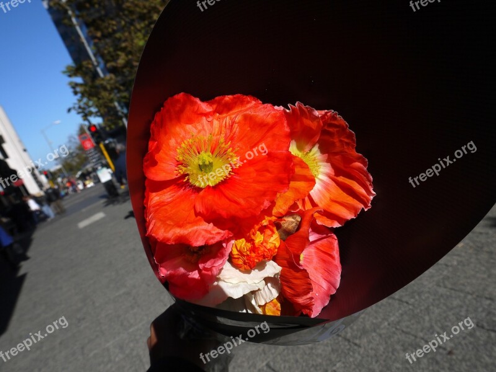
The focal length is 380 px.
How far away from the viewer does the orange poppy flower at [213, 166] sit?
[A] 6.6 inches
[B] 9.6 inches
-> [B]
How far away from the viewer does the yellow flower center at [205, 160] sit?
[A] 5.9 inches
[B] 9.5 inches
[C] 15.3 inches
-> [B]
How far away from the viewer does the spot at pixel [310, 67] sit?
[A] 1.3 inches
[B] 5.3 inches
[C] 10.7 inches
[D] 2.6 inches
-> [C]
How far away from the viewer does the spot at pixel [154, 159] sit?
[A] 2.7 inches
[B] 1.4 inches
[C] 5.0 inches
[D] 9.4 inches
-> [D]
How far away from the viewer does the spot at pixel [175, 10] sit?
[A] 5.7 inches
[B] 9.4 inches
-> [B]
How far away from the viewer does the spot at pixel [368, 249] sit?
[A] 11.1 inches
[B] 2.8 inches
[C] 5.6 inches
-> [A]
